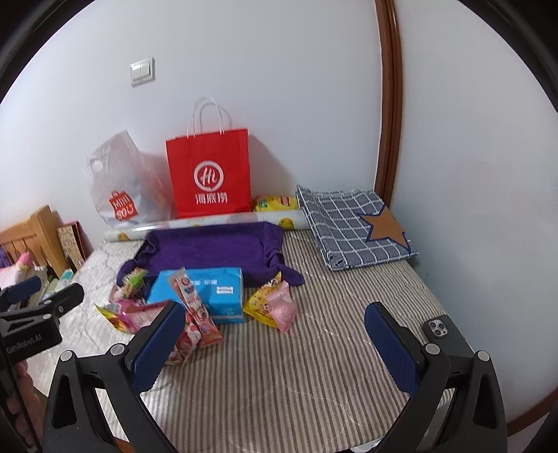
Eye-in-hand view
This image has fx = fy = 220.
would the blue tissue pack travel farther from the camera or closer to it on its way to the red paper bag @ x=208, y=166?
Answer:
farther
does moving the blue tissue pack to the purple cloth @ x=250, y=247 mean bringing it closer to the camera or farther from the camera?
Answer:
farther
Do you think the pink packet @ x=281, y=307 is narrow enough for the gripper fingers if they open to 9 centimetres? Return a boolean.
Answer:
True
To place the purple cloth @ x=250, y=247 at the red paper bag @ x=208, y=166, would a person move it down or up in the picture?
Answer:
up
Is the pink packet supposed to come closer to the camera or go farther from the camera to get to the purple cloth @ x=250, y=247?
Answer:
farther
The red paper bag @ x=208, y=166 doesn't move. Which direction in the frame, up or down, does the blue tissue pack have to travel to reach it?
Answer:
up
Is the red paper bag @ x=208, y=166 down or up from the pink packet, going by the image?
Answer:
up
